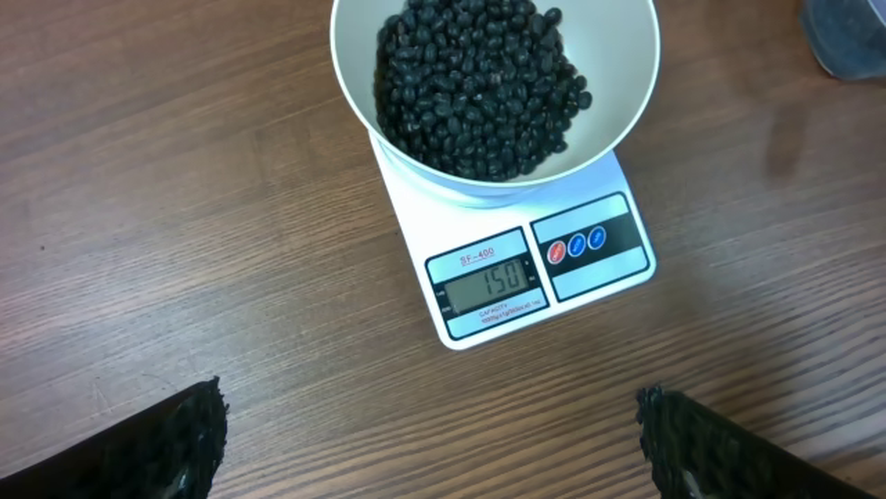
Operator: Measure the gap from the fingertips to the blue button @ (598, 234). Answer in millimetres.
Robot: 229 millimetres
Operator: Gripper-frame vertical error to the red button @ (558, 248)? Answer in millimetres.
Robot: Down by 56 millimetres
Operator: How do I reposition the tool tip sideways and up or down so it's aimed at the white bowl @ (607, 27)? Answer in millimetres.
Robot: Right by 96 millimetres and up by 75 millimetres
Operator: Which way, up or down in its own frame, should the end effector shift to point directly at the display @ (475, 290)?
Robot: Down
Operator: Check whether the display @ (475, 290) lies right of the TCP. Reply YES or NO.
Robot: YES
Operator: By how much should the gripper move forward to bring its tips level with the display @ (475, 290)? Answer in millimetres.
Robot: 177 millimetres
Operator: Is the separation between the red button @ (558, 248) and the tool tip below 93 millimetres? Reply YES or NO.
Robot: NO
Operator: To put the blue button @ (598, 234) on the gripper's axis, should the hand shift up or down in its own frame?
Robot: Down
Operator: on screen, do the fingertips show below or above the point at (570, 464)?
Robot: Above
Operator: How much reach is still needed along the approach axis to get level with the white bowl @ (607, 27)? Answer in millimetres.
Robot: 223 millimetres
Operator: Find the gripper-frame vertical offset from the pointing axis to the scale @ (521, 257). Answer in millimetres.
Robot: Down by 60 millimetres
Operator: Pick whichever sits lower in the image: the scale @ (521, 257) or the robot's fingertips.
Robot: The robot's fingertips
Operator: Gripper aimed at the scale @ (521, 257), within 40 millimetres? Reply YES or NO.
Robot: NO
